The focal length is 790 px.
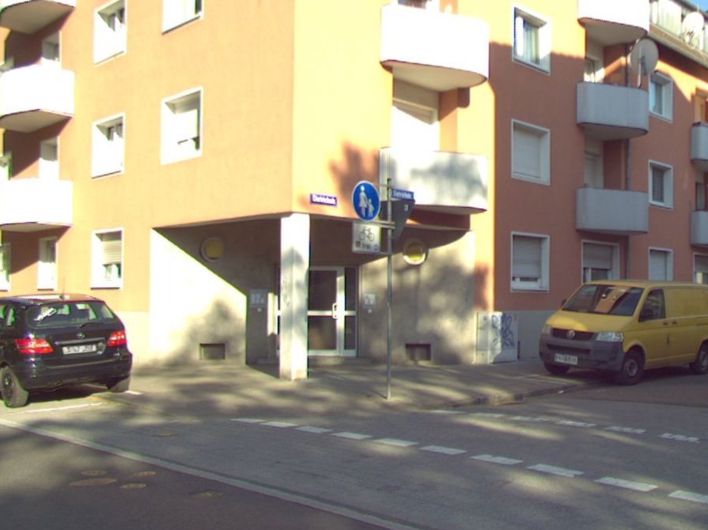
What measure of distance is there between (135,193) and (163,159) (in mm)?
1294

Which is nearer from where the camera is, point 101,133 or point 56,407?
point 56,407

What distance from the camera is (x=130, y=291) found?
60.9ft

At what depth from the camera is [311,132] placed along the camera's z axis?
47.2 ft

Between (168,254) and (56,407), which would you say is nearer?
(56,407)

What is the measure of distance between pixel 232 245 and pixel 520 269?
686cm

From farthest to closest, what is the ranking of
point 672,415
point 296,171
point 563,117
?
1. point 563,117
2. point 296,171
3. point 672,415

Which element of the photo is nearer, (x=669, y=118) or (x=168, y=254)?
(x=168, y=254)

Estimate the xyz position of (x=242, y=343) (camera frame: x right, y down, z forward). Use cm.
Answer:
(-241, 169, 1768)

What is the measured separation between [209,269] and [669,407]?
10.4 m

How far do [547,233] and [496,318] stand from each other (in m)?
3.22

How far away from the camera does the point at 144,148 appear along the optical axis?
1819cm

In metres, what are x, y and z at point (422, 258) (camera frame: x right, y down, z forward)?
(1.56, -0.14, 17.75)

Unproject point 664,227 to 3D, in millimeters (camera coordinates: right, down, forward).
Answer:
(9669, -1158, 23740)

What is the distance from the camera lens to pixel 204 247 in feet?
59.1

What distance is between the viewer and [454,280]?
17.4 metres

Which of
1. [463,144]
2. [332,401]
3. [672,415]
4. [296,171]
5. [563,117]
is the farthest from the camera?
[563,117]

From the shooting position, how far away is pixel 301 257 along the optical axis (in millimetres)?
14230

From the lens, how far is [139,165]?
720 inches

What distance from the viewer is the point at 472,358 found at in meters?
17.3

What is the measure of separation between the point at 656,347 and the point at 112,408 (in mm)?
9735

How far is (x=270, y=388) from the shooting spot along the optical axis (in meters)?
13.6

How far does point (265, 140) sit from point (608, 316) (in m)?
7.18
